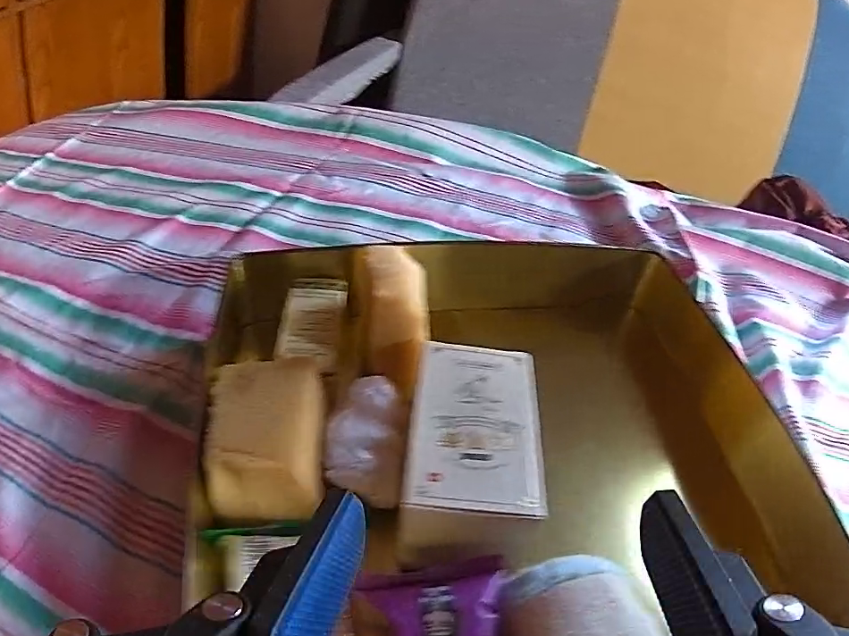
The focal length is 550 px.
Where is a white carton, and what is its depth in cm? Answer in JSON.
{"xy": [475, 443], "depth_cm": 21.3}
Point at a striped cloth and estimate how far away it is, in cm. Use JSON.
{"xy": [48, 487], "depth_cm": 19.8}
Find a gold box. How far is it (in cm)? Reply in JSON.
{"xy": [649, 403], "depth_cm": 32.5}
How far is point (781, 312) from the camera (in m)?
0.44
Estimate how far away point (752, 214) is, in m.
0.59
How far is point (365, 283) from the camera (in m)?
0.27
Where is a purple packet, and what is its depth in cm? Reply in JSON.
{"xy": [441, 612], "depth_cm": 17.3}
